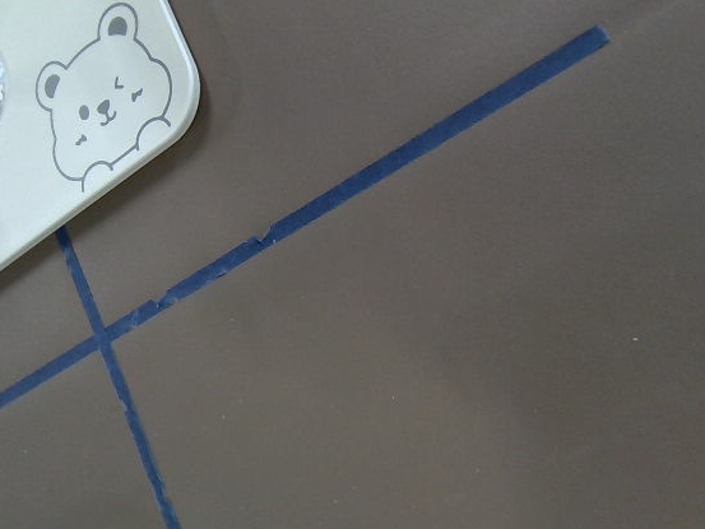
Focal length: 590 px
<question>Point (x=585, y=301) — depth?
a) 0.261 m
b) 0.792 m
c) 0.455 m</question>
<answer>a</answer>
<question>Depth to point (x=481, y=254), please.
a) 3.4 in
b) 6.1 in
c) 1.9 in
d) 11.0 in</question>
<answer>d</answer>
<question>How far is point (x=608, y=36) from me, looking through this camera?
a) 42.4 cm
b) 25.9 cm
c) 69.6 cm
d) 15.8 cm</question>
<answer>b</answer>
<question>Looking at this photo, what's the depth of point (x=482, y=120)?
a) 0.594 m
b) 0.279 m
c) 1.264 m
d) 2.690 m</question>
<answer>b</answer>
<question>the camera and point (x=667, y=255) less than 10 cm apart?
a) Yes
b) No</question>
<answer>b</answer>
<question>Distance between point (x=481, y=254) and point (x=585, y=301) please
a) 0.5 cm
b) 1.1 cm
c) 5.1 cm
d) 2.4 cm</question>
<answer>c</answer>
